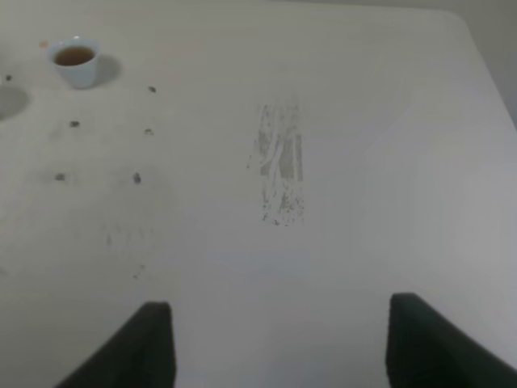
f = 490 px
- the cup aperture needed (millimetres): 49
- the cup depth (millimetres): 532
